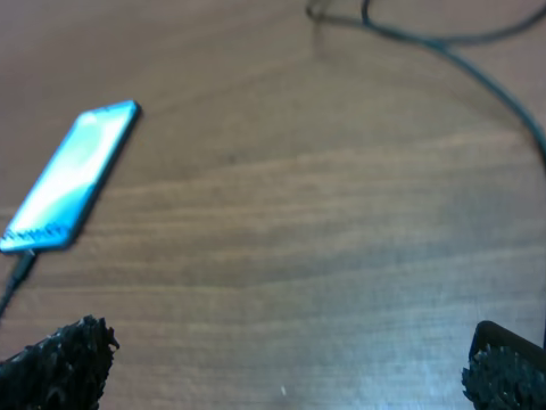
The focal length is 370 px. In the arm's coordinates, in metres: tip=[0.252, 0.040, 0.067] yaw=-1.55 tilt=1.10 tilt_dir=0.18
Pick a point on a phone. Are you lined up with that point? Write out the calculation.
Phone: at (48, 221)
Where the gripper would land if lowered straight down: (348, 395)
Offset right in the image ≈ -0.221 m
Offset up in the image ≈ 0.128 m
Image right, in the arm's axes = (cos(yaw), sin(yaw)) = (cos(-1.55), sin(-1.55)) = (0.021, -1.000)
Image up, in the arm's axes = (-sin(yaw), cos(yaw)) = (1.000, 0.021)
Move = offset right × image right + offset up × image up = -0.221 × (0.021, -1.000) + 0.128 × (1.000, 0.021) = (0.123, 0.224) m
New position = tip + move = (0.252, 0.040) + (0.123, 0.224) = (0.375, 0.264) m
Distance to move = √(0.123² + 0.224²) = 0.256 m
Lined up (within 0.02 m)? 0.256 ≥ 0.02, so no
